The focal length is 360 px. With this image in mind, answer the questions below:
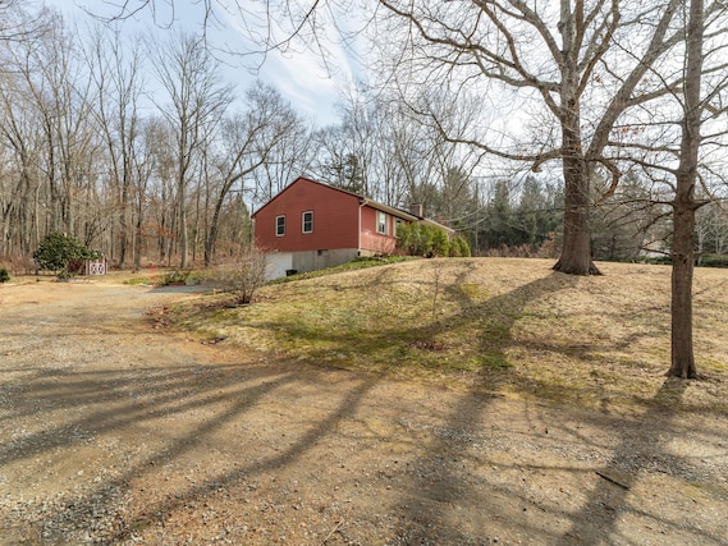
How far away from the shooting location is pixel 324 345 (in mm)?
6638

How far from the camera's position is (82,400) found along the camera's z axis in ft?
12.6

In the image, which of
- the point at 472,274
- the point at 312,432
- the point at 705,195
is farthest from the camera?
the point at 472,274

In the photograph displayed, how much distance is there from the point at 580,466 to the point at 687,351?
149 inches

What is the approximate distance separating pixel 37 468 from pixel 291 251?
17962 mm

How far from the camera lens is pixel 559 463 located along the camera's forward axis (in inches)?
119

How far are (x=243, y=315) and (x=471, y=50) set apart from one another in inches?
316

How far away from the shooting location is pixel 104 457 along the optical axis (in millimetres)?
2760

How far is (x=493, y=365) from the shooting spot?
5.81m

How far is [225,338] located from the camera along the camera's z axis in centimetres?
697

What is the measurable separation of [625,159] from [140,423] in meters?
6.77

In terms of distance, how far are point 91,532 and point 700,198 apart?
8.02 m

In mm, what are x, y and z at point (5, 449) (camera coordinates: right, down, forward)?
(-2873, 1416, 2806)

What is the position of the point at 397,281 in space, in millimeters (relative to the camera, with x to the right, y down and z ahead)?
(1001, 278, 10835)

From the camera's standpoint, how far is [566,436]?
3.57 m

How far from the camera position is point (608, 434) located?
3704mm

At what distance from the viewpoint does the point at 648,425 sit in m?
3.98

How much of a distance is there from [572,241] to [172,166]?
31716 millimetres

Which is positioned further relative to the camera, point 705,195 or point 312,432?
point 705,195

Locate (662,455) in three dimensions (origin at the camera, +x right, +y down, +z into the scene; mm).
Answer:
(2722, 1675, 3285)

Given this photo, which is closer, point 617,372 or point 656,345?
point 617,372

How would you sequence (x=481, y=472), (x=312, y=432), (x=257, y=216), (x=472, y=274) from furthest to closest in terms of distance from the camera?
(x=257, y=216)
(x=472, y=274)
(x=312, y=432)
(x=481, y=472)

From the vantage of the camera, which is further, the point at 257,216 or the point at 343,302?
the point at 257,216
